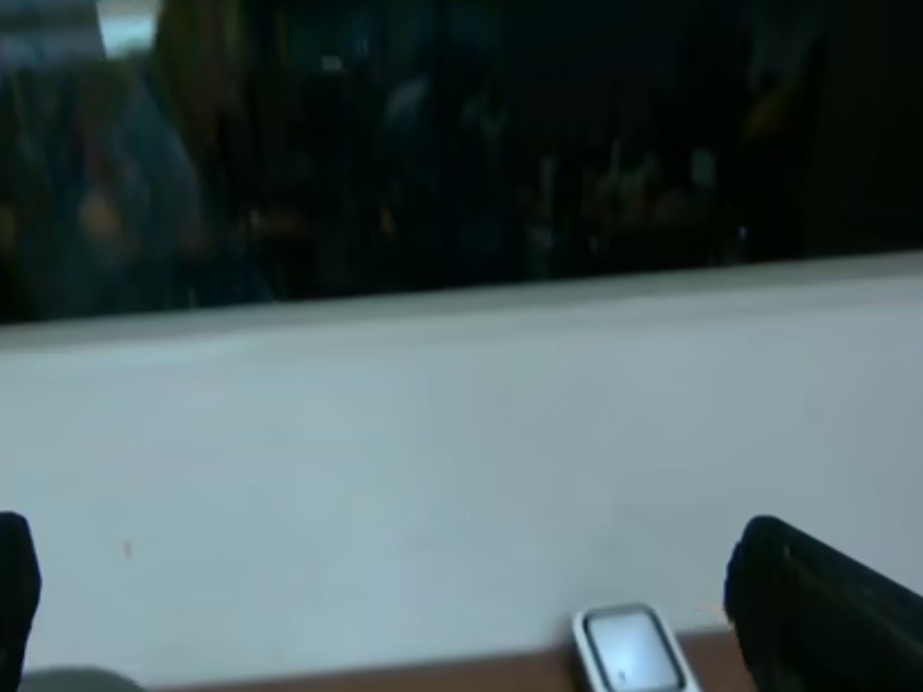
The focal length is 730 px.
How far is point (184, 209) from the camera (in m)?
0.630
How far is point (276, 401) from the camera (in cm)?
64.8
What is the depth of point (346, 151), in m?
0.625
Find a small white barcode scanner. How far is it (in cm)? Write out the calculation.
Position in the image: (632, 659)
Opposite edges: (579, 652), (682, 652)
Span in the image = 682 - 579 = 103 px
Physical span ~ 9.0 cm
Depth = focal length * physical span / span in the image = 730 * 9.0 / 103 = 63.8 cm
